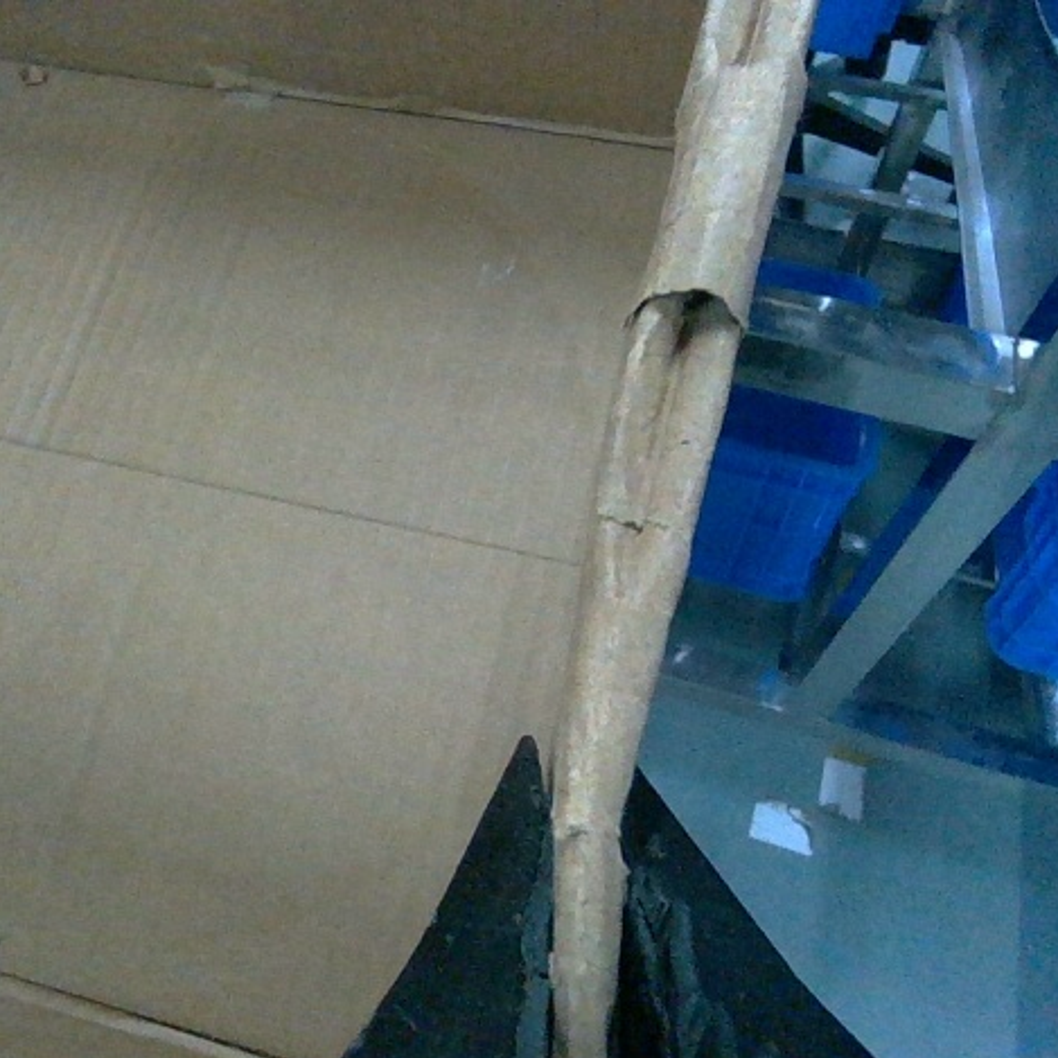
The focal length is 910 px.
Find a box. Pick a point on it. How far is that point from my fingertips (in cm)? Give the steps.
Where the fingertips would meet: at (563, 771), depth ≈ 10.1 cm
Box: at (197, 452), depth ≈ 28.4 cm
Ahead = object depth - fingertip depth = 28.4 - 10.1 = 18.3 cm
Right of the fingertips ≈ -9.8 cm
Down from the fingertips ≈ -5.9 cm
Distance = √(ahead² + right² + down²) = √(18.3² + (-9.8)² + (-5.9)²) = 21.6 cm
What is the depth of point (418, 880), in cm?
23.7
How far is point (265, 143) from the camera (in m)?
0.317
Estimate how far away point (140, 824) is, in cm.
25.2
